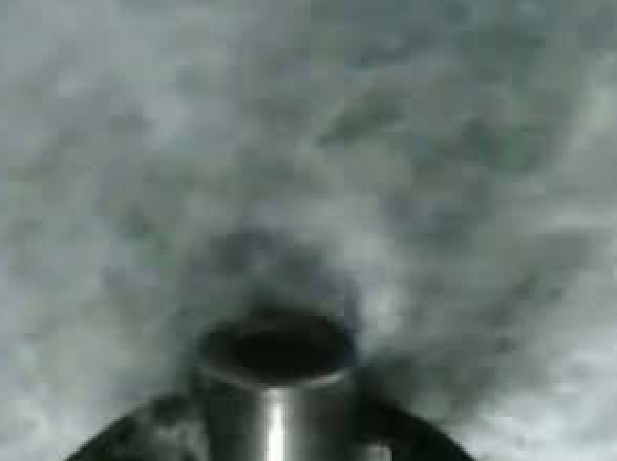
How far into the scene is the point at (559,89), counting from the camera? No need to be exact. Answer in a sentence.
I'd estimate 110 millimeters.
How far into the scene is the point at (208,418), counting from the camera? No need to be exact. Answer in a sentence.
I'd estimate 113 millimeters.
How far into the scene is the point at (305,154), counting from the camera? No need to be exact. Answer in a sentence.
I'd estimate 116 millimeters.
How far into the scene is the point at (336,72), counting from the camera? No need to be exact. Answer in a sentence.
I'd estimate 111 millimeters.
